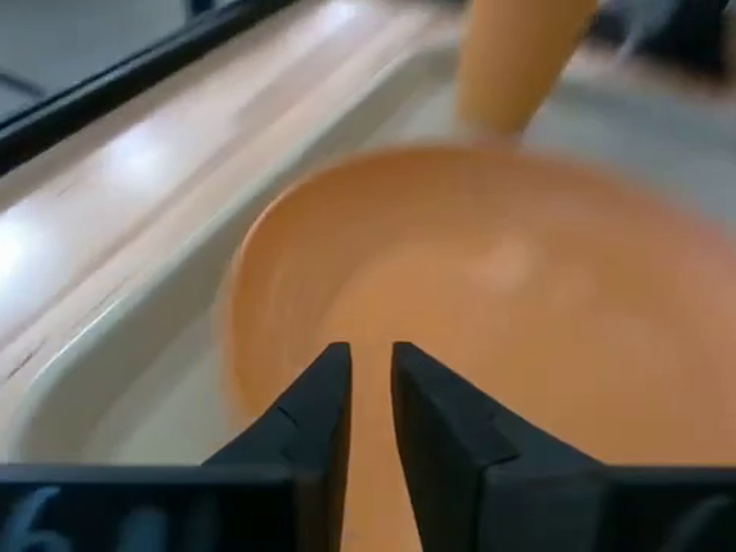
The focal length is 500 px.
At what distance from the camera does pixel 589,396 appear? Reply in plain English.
Close to 0.219 meters.
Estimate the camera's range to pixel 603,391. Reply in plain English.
It's about 0.221 meters away.
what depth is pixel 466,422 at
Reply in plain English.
That's 0.071 meters.
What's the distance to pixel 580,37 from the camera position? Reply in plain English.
Its depth is about 0.313 meters.
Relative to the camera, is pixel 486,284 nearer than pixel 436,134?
yes
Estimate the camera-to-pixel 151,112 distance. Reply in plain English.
Its depth is about 0.330 meters.
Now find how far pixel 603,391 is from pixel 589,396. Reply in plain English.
It's about 0.007 meters.
